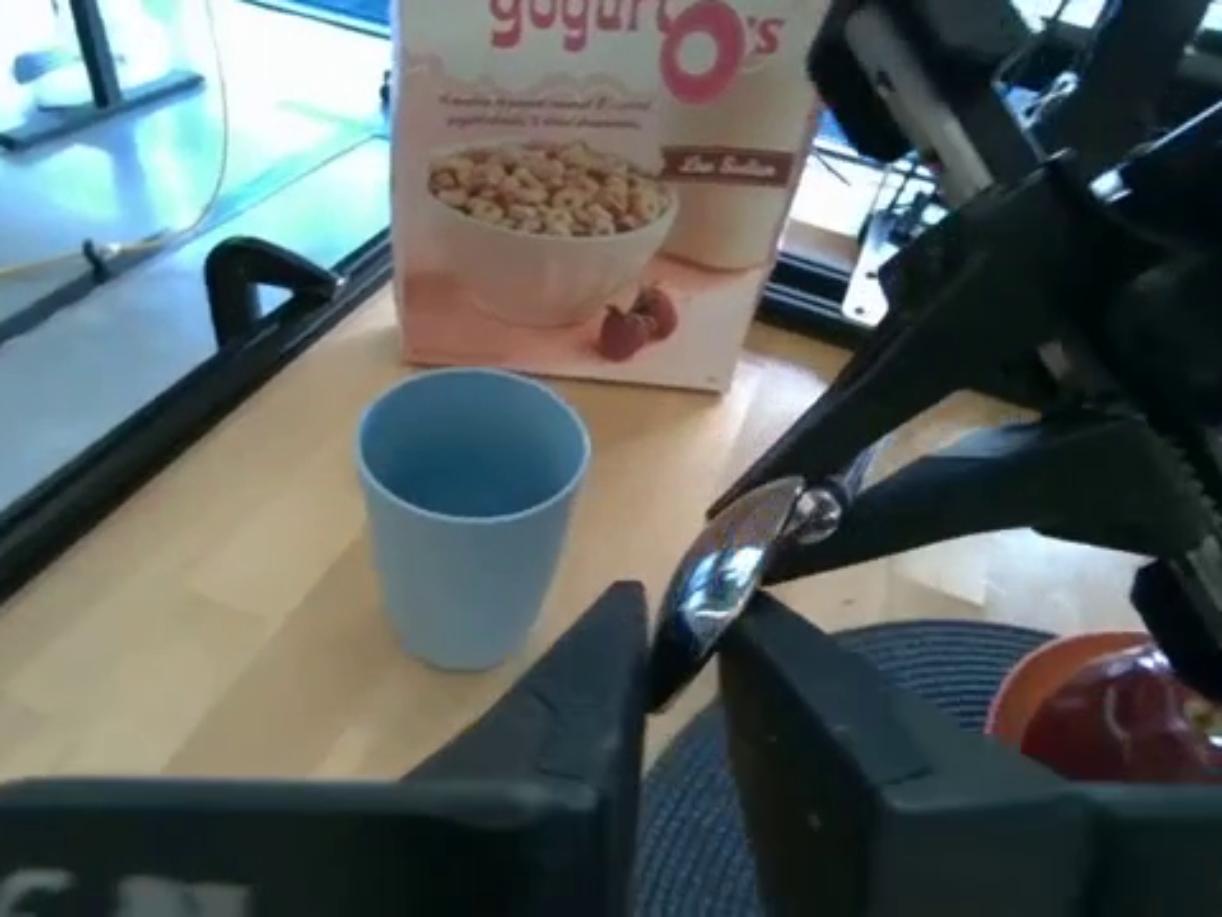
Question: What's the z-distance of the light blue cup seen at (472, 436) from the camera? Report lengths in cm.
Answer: 31.5

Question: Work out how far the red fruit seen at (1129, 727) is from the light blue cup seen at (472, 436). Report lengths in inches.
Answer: 9.6

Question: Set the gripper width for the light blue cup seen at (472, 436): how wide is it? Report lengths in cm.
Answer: 6.4

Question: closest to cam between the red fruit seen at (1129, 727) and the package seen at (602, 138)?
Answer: red fruit

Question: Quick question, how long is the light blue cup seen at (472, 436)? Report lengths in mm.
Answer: 115

